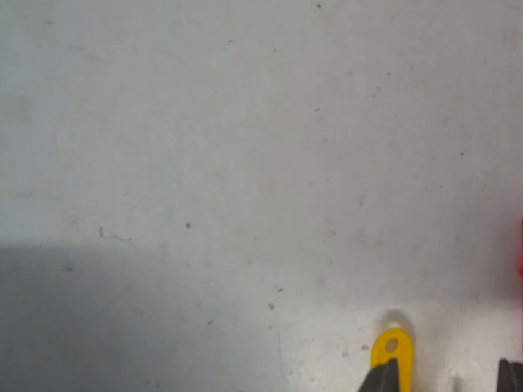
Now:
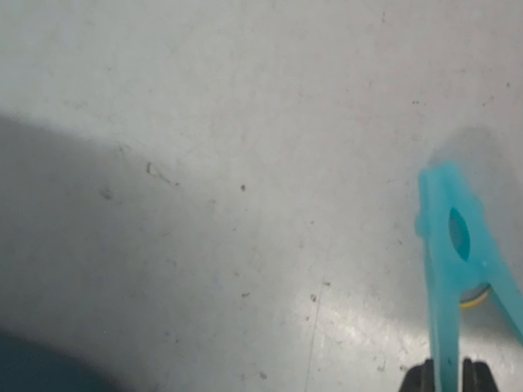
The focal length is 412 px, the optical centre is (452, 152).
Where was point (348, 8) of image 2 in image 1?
[243, 48]
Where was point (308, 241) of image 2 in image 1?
[254, 256]
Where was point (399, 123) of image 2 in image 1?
[308, 131]
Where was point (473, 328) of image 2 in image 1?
[415, 292]
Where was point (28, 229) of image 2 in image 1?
[2, 321]
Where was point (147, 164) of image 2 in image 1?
[100, 229]
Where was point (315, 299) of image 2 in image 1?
[272, 308]
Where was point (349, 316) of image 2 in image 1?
[305, 313]
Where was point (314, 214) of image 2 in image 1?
[254, 231]
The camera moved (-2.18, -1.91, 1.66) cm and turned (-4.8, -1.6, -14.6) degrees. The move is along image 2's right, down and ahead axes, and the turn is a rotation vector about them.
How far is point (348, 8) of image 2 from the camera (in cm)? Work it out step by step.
Match in image 1: (243, 48)
Lens distortion: small, but non-square pixels can throw off triangulation
Depth by eye ≈ 10.3 cm
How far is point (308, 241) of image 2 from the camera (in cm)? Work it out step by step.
Match in image 1: (254, 256)
Lens distortion: small, but non-square pixels can throw off triangulation
Depth by eye ≈ 11.2 cm
